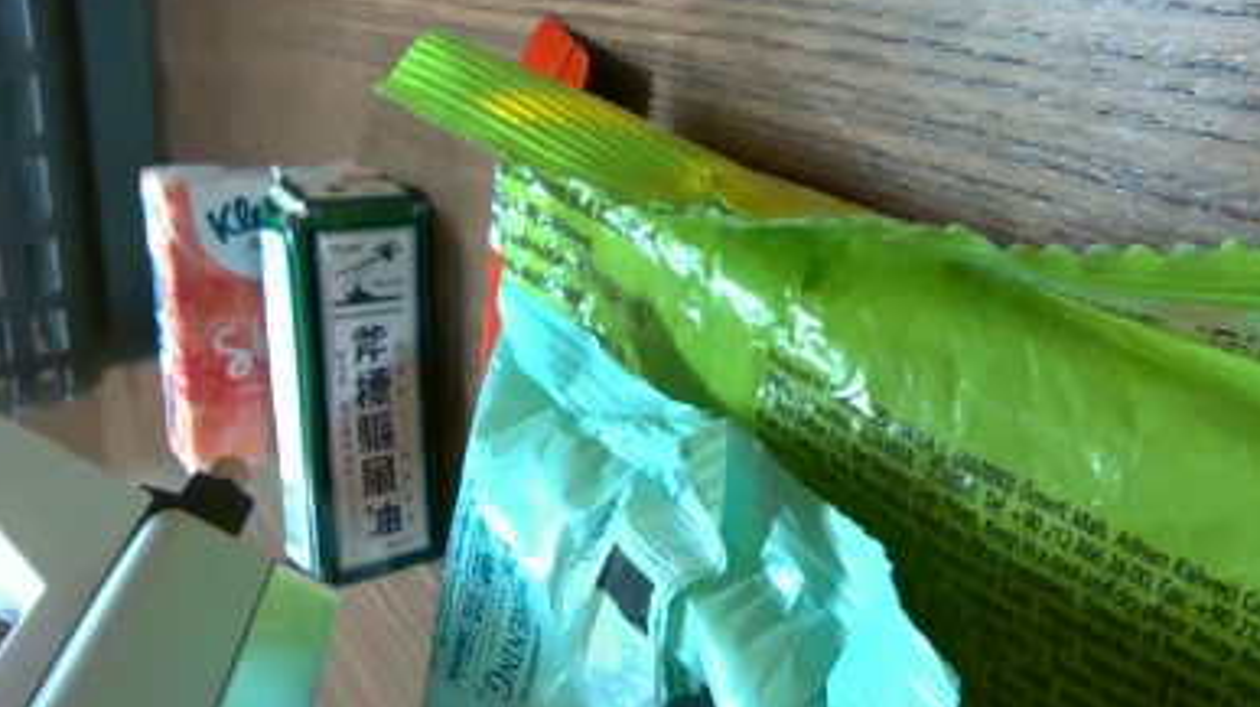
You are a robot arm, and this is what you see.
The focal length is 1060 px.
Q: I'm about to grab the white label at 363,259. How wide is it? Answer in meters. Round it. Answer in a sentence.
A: That'd be about 0.02 metres.
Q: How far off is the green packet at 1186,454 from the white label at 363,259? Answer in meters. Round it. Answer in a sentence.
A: It comes to 0.20 metres.
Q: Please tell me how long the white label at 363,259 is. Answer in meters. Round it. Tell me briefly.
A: Best guess, 0.08 metres.
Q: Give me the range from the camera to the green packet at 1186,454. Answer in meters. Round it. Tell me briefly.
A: Approximately 0.09 metres.
